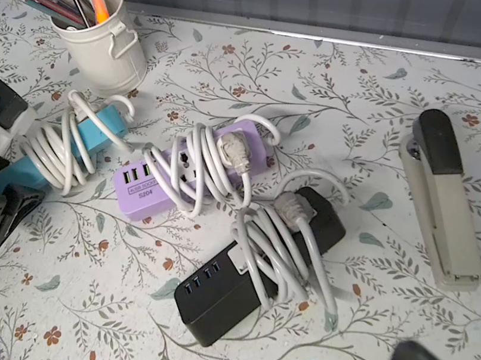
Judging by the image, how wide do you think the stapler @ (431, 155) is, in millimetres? Probably around 46mm.
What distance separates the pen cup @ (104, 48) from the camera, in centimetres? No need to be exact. 49cm from the camera.
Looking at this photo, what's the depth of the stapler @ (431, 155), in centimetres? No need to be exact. Roughly 37cm.
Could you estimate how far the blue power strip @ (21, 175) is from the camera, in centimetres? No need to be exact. The camera is 44cm from the blue power strip @ (21, 175).
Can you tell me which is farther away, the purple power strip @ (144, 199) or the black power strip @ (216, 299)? It would be the purple power strip.
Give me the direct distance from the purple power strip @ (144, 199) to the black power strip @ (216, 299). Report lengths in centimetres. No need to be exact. The distance is about 12cm.
